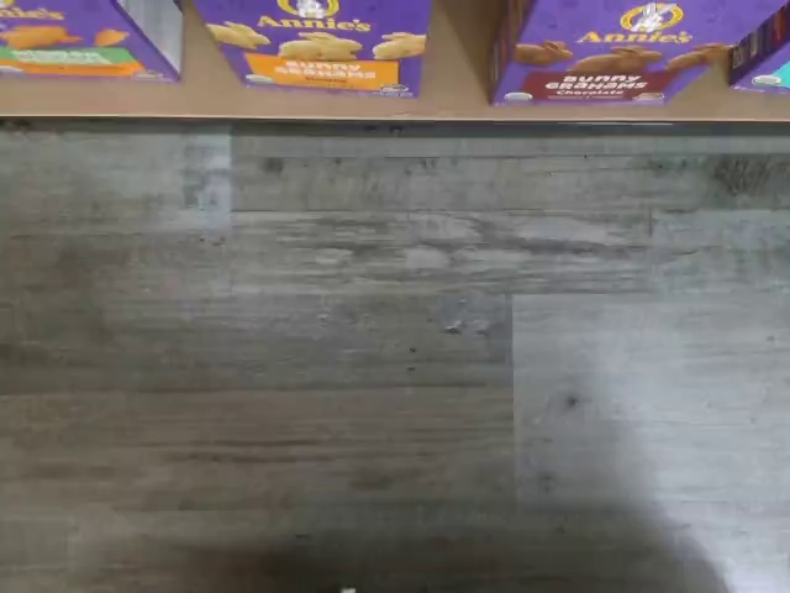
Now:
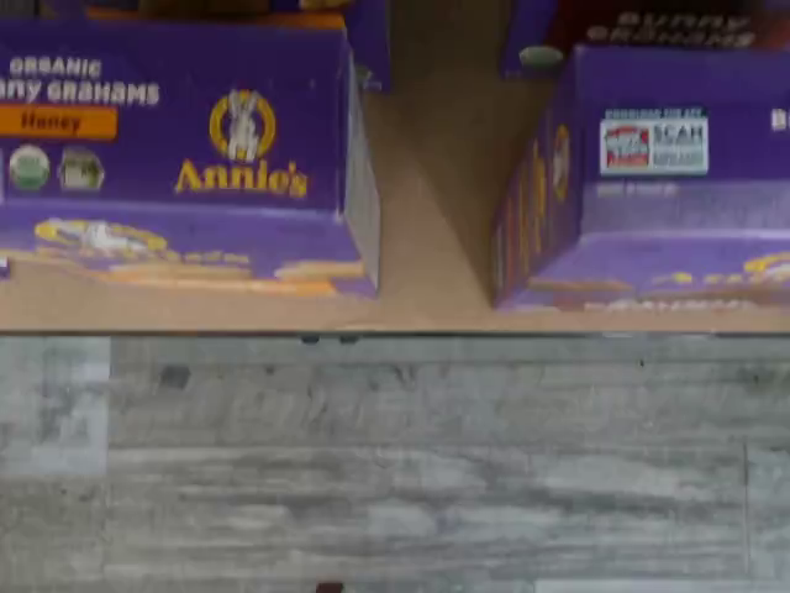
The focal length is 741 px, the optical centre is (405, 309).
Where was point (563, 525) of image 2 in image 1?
[531, 261]
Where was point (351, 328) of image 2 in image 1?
[400, 118]
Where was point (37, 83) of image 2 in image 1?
out of view
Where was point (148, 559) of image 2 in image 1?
[261, 283]
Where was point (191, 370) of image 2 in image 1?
[285, 161]
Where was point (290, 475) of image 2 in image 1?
[353, 230]
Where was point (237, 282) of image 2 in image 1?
[345, 63]
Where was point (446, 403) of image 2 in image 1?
[455, 183]
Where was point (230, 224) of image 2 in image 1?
out of view
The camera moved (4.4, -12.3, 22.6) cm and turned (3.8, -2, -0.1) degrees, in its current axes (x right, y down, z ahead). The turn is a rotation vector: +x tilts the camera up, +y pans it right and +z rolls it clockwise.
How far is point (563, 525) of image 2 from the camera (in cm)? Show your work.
Same point in image 1: (531, 261)
Lens distortion: small
Corrected for the turn = (531, 261) rotated by (-3.8, 2, 0.1) degrees = (558, 310)
Parallax in y = 310 − 525 = -215 px
Pixels from centre = 310 − 309 = 1 px
Depth = (focal length × move down − pixels from centre × move ahead) ÷ parallax = (741 × (-12.3) − 1 × 22.6) ÷ (-215) = (-9114.3 − 22.6) ÷ (-215) = -9136.9 ÷ (-215) = 42.5 cm
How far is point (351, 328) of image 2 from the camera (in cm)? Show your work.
Same point in image 1: (400, 118)
Lens distortion: small
Corrected for the turn = (400, 118) rotated by (-3.8, 2, 0.1) degrees = (426, 170)
Parallax in y = 170 − 328 = -158 px
Pixels from centre = 170 − 309 = -139 px
Depth = (focal length × move down − pixels from centre × move ahead) ÷ parallax = (741 × (-12.3) − (-139) × 22.6) ÷ (-158) = (-9114.3 − (-3141.4)) ÷ (-158) = -5972.9 ÷ (-158) = 37.8 cm
